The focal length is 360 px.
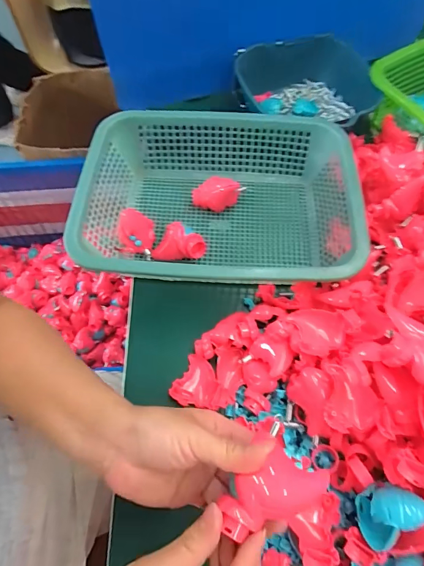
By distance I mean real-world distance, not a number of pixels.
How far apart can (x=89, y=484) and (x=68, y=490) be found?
2.6cm

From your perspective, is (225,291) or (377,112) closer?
(225,291)

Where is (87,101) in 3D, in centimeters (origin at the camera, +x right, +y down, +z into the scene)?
(-38.7, -56.8, 112.5)

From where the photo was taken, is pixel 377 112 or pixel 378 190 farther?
pixel 377 112

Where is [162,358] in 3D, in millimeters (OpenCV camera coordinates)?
(-71, 108, 524)

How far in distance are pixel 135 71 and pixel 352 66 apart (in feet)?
1.204

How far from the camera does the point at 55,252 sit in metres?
1.023

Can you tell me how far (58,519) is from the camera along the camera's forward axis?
0.392 meters

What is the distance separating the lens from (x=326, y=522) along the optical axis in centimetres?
33.6

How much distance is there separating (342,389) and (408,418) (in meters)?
0.061

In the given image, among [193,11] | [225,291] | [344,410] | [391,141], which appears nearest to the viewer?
[344,410]

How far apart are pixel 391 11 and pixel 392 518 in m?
0.806

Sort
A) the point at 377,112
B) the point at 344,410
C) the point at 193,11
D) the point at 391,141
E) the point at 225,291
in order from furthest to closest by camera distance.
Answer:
1. the point at 377,112
2. the point at 391,141
3. the point at 225,291
4. the point at 193,11
5. the point at 344,410

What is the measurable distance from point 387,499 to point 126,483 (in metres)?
0.221

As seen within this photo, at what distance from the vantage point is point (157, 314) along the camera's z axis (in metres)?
0.509

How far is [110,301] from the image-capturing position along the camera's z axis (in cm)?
95.6

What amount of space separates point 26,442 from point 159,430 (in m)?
0.218

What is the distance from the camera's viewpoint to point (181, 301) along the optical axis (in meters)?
0.498

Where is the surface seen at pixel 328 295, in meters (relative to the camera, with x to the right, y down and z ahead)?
(0.135, 0.014, 0.407)

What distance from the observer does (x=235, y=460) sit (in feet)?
0.776

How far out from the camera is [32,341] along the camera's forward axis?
1.100ft

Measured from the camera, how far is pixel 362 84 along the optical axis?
2.013ft
